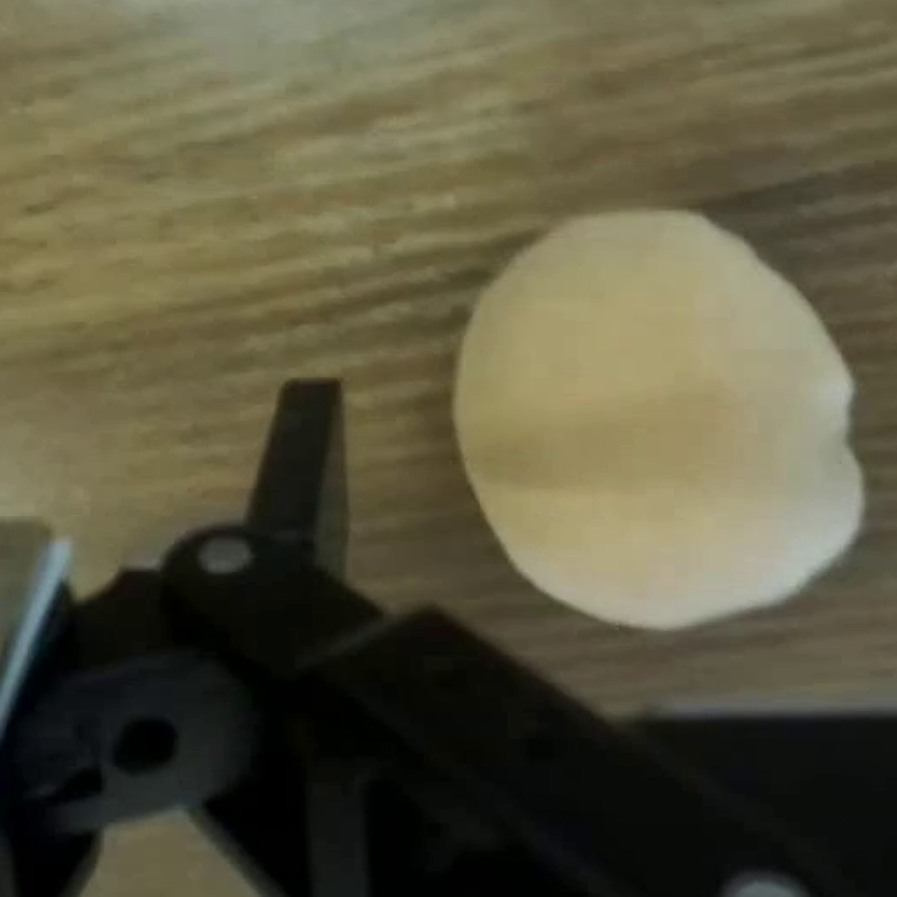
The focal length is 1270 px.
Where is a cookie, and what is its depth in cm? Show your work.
Location: (656, 419)
Opposite edges: (633, 211), (677, 627)
Size in pixels = sqrt((677 - 633)**2 + (627 - 211)**2) = 418 px
Real size ~ 5.7 cm
Distance = focal length * real size / size in pixels = 1270 * 5.7 / 418 = 17.3 cm
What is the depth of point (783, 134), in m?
0.176
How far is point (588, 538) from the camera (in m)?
0.169
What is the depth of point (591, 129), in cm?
18.1
